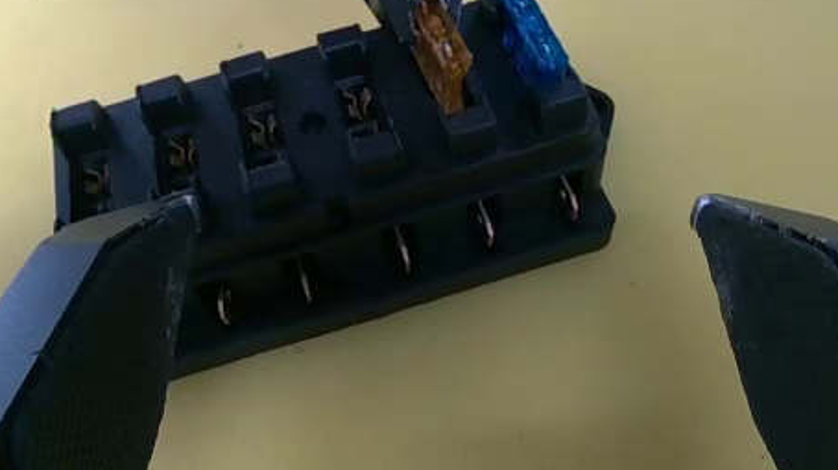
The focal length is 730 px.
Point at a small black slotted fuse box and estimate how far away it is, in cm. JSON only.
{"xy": [355, 201], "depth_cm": 11.3}
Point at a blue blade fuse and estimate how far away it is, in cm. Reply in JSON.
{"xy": [536, 52], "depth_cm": 11.5}
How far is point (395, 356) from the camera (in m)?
0.127
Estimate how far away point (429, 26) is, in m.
0.113
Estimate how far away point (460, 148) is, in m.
0.112
